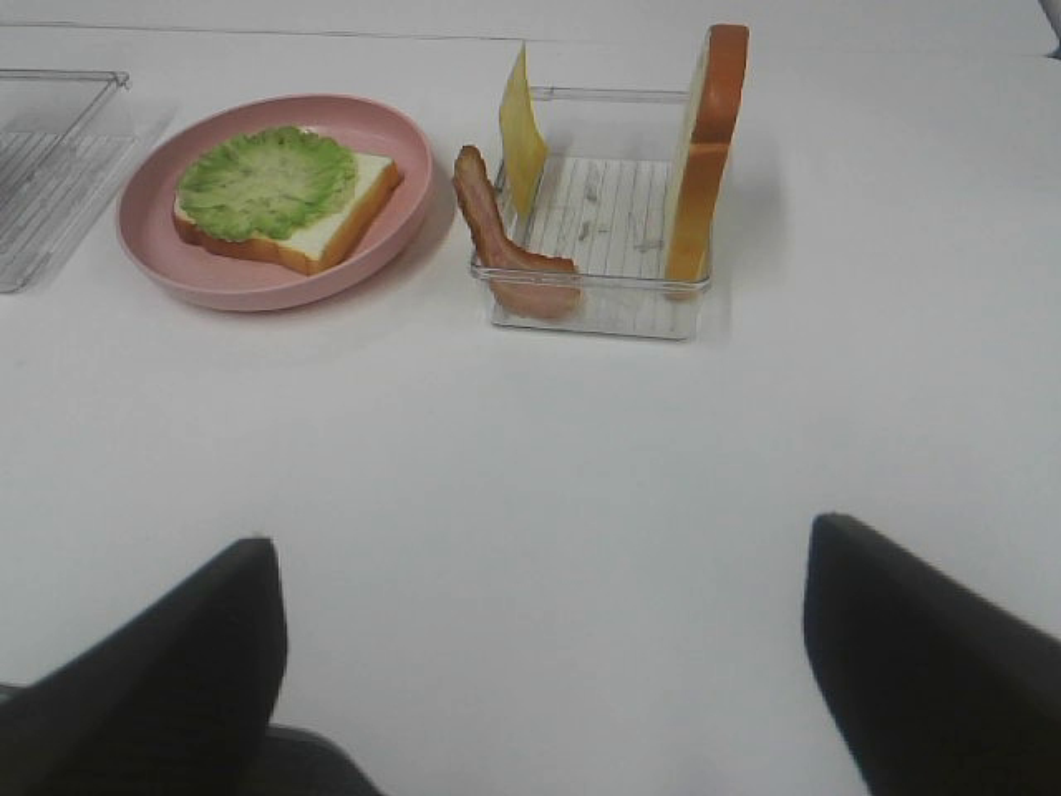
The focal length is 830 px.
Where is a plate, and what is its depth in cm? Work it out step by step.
Location: (201, 277)
Edge pixels: (121, 242), (431, 165)
Span in pixels = √((431 − 121)² + (242 − 165)²) = 319 px
Real span ≈ 20.0 cm
Distance from the camera = focal length × real span ÷ span in pixels = 830 × 20.0 ÷ 319 = 52.0 cm
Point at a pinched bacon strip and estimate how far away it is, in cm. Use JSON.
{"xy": [547, 302], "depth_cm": 46.6}
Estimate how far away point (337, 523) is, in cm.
40.9
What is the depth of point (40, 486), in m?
0.433
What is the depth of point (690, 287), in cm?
43.9
